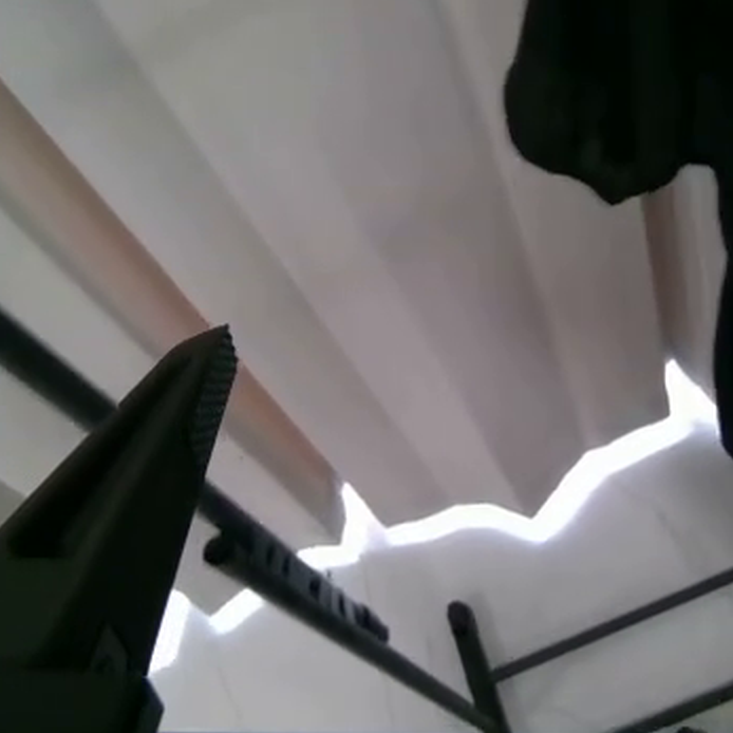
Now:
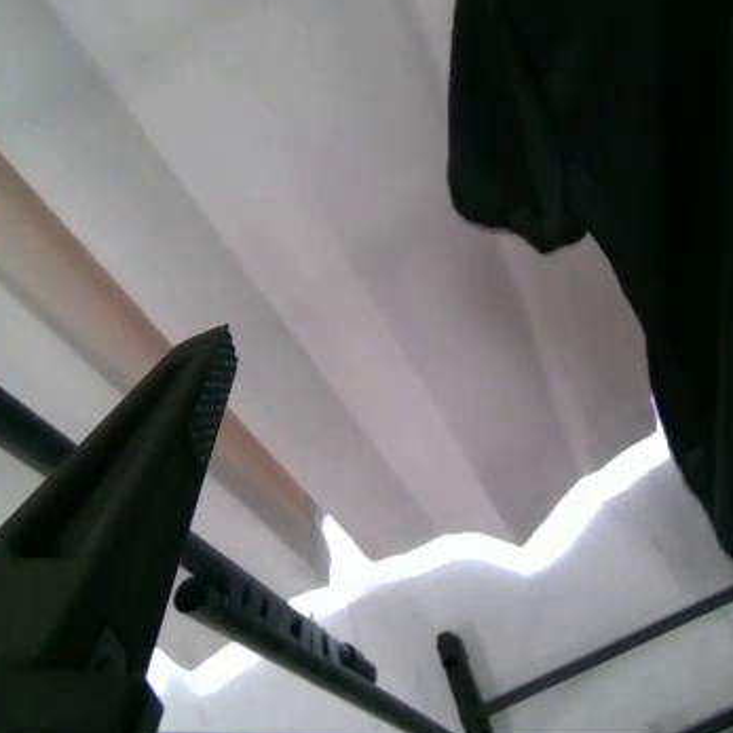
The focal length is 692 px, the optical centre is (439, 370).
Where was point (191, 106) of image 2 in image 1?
[222, 87]
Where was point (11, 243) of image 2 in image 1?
[49, 216]
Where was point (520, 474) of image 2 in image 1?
[533, 449]
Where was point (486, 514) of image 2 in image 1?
[497, 485]
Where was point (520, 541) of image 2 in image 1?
[530, 513]
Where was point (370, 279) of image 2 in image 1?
[391, 257]
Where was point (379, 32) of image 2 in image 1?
[405, 16]
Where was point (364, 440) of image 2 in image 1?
[382, 412]
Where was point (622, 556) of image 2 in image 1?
[630, 532]
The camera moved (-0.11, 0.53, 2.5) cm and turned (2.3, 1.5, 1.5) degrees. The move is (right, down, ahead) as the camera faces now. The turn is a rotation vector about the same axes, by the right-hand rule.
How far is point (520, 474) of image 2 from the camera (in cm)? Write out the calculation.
Same point in image 1: (533, 449)
Lens distortion: small
With the camera's turn undone = (533, 449) rotated by (-2.3, -1.5, -1.5) degrees = (517, 475)
Parallax in x = 517 − 520 = -3 px, too small to triangulate
Depth ≈ 117.6 cm
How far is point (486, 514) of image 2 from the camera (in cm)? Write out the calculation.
Same point in image 1: (497, 485)
Lens distortion: small
With the camera's turn undone = (497, 485) rotated by (-2.3, -1.5, -1.5) degrees = (483, 512)
Parallax in x = 483 − 486 = -3 px, too small to triangulate
Depth ≈ 119.4 cm
